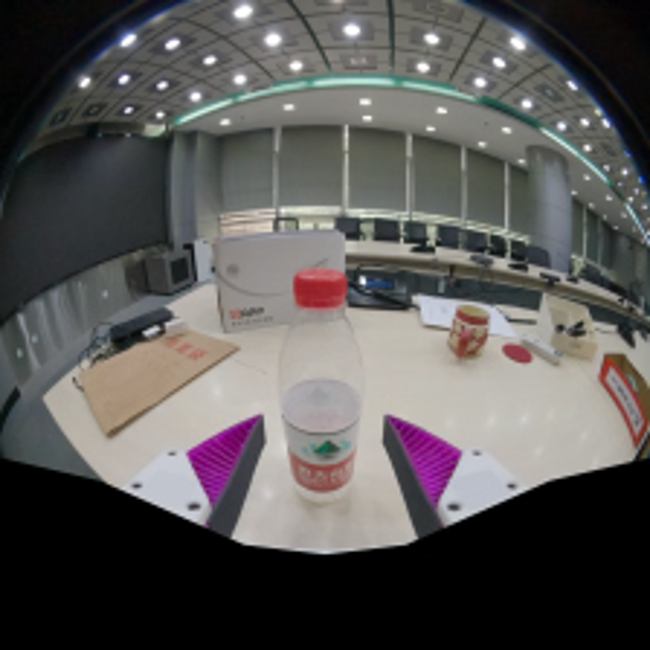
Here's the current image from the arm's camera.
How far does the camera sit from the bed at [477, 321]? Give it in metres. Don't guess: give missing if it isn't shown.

missing

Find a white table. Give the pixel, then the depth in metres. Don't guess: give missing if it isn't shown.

[465, 407], 0.35m

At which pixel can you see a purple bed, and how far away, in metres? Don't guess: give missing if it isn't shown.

missing

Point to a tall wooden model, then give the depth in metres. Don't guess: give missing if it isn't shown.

missing

